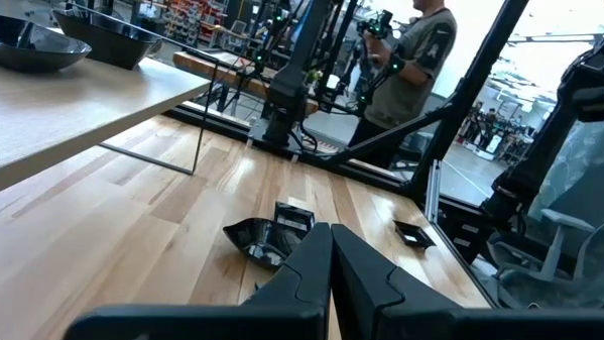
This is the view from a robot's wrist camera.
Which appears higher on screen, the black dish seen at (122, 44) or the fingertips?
In the shot, the black dish seen at (122, 44) appears higher than the fingertips.
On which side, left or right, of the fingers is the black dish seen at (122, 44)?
Left, judging by the image.
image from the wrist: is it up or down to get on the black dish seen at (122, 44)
Head up to aim at the black dish seen at (122, 44).
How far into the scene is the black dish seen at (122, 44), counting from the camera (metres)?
It's roughly 0.336 m from the lens.
